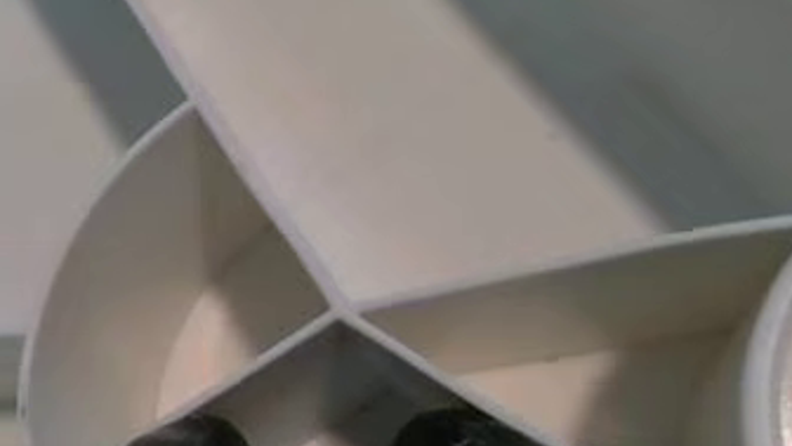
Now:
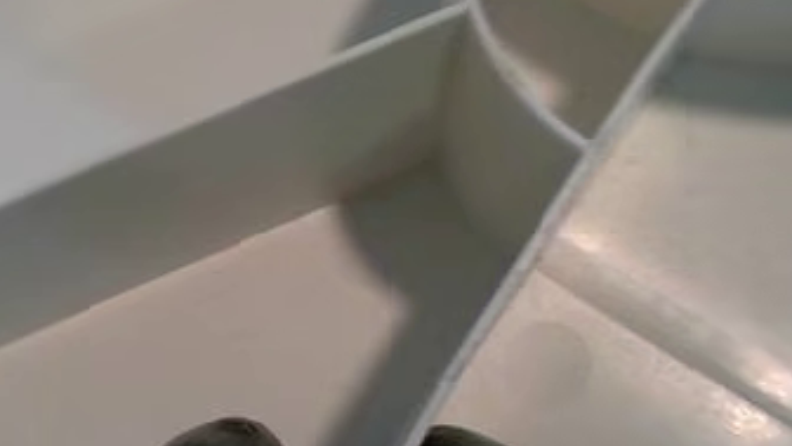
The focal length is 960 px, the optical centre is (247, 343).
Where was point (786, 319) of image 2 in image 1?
out of view
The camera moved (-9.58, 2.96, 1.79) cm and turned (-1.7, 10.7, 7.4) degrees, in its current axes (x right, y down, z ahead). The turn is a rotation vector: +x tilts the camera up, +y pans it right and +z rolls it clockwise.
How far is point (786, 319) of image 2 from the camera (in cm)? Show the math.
Same point in image 1: out of view, so can't triangulate
Depth by eye ~ 11.6 cm
